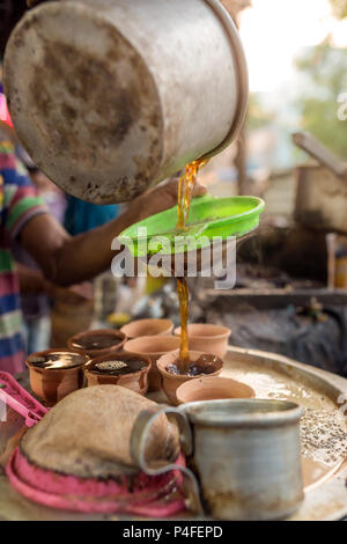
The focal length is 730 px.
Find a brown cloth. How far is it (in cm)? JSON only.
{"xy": [96, 434], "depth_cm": 59.5}
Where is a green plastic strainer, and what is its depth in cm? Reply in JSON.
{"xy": [197, 226], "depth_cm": 74.8}
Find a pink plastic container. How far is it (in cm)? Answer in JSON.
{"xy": [96, 490], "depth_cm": 57.3}
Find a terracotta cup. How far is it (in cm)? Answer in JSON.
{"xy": [212, 390], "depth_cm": 70.2}
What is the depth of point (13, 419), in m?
0.70
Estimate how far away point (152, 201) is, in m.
0.89
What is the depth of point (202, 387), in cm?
70.2
